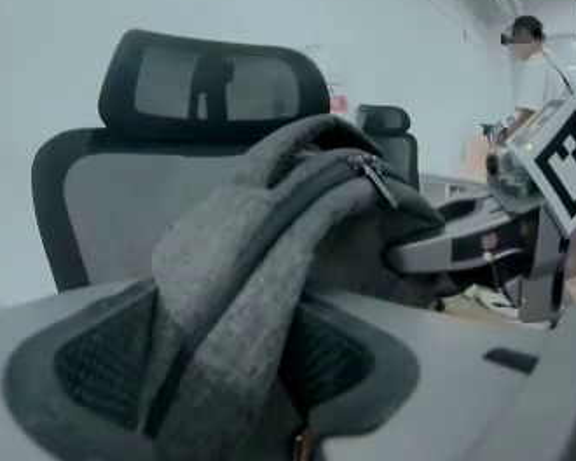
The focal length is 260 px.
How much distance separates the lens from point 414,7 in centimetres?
146.3

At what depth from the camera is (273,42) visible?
889 mm

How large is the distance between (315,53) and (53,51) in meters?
0.90

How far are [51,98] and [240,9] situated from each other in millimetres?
760

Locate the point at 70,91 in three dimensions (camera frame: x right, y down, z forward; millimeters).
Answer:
(-626, -382, 520)

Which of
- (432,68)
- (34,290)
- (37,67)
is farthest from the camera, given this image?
(432,68)

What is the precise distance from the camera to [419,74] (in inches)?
64.10

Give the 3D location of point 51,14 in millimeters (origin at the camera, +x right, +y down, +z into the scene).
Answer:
(-667, -605, 386)

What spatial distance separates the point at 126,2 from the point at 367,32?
1.25 meters

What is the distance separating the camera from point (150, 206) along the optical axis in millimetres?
294

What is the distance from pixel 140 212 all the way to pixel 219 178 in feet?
0.37

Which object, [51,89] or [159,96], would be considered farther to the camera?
[51,89]

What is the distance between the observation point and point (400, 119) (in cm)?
140.7

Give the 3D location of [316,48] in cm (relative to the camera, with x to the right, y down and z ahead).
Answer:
(14.1, -64.9, 83.4)

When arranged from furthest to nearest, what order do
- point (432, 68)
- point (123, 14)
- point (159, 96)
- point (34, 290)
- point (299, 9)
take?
point (432, 68), point (299, 9), point (34, 290), point (123, 14), point (159, 96)

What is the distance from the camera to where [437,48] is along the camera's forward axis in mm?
1743

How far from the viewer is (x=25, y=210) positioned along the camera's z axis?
0.55 meters

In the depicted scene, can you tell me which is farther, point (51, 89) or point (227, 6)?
point (227, 6)

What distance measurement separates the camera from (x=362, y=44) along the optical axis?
120.8 cm

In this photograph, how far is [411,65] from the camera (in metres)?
1.54

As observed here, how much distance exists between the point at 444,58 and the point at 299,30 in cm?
163.3

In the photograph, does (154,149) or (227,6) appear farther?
(227,6)

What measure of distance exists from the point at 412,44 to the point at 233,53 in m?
1.81
